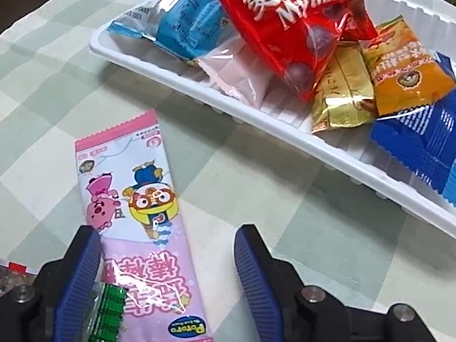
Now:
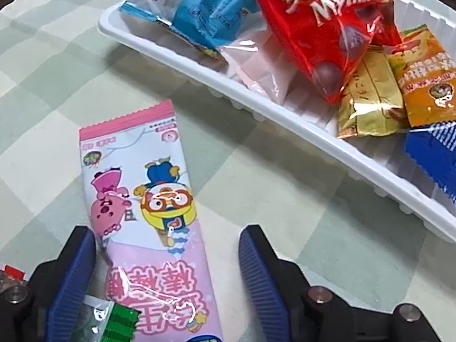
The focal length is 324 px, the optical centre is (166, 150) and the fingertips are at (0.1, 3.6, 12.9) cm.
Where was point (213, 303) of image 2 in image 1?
[196, 287]
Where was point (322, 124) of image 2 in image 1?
[298, 121]
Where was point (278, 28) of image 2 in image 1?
[248, 35]
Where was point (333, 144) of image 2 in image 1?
[305, 140]
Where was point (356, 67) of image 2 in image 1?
[327, 64]
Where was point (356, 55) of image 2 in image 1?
[325, 53]
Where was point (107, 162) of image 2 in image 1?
[100, 169]
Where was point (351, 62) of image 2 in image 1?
[321, 60]
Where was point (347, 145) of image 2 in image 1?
[319, 140]
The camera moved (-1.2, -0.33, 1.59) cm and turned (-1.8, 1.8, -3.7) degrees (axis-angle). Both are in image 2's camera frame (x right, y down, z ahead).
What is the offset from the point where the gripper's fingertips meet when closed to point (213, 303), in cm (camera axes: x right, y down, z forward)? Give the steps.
Match in image 1: (196, 287)
Lens distortion: too large to triangulate
Estimated depth ≈ 10.4 cm
Right of the camera ≈ 1.7 cm
Down from the camera ≈ 5.4 cm
From the fingertips = (right, down, depth) - fingertips = (1.7, 5.4, 10.4) - (0.1, 3.6, 12.9) = (1.6, 1.8, -2.5) cm
Would the fingertips close on that exact spot? maybe
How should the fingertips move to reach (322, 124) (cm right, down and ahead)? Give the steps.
Match in image 1: (298, 121)
Lens distortion: too large to triangulate
Estimated depth ≈ 15.6 cm
Right of the camera ≈ 8.2 cm
Down from the camera ≈ -1.4 cm
From the fingertips = (right, down, depth) - fingertips = (8.2, -1.4, 15.6) - (0.1, 3.6, 12.9) = (8.1, -5.0, 2.7) cm
Would the fingertips close on that exact spot? no
